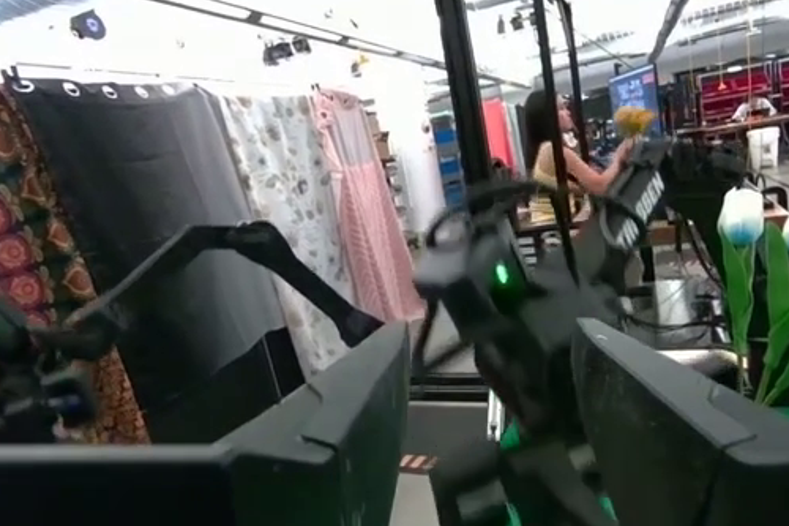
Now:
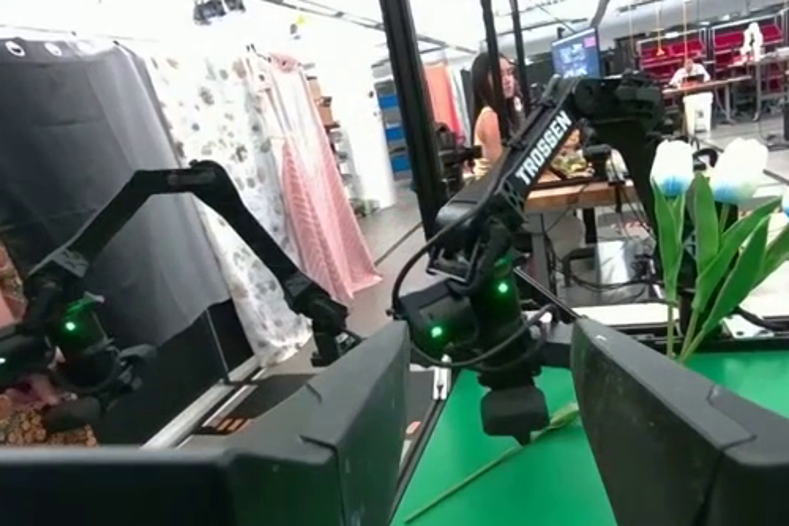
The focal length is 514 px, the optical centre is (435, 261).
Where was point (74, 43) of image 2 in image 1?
[159, 86]
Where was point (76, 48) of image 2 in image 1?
[161, 90]
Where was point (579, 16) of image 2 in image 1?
[637, 52]
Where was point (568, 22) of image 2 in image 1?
[625, 58]
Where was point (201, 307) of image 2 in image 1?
[258, 334]
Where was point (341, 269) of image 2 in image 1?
[393, 300]
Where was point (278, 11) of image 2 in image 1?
[341, 52]
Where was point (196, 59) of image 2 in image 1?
[265, 98]
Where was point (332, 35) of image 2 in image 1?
[391, 73]
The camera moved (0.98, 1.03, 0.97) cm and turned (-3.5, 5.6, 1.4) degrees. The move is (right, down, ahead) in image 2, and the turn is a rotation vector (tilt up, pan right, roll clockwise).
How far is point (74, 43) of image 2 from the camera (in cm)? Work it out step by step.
In image 1: (159, 86)
Lens distortion: small
Corrected for the turn = (159, 86) rotated by (3.5, -5.6, -1.4) degrees = (78, 46)
Parallax in x = 78 - 74 = 4 px, too small to triangulate
Estimated depth: about 224.6 cm
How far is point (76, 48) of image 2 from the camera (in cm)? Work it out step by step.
In image 1: (161, 90)
Lens distortion: small
Corrected for the turn = (161, 90) rotated by (3.5, -5.6, -1.4) degrees = (80, 51)
Parallax in x = 80 - 76 = 4 px, too small to triangulate
Estimated depth: about 224.7 cm
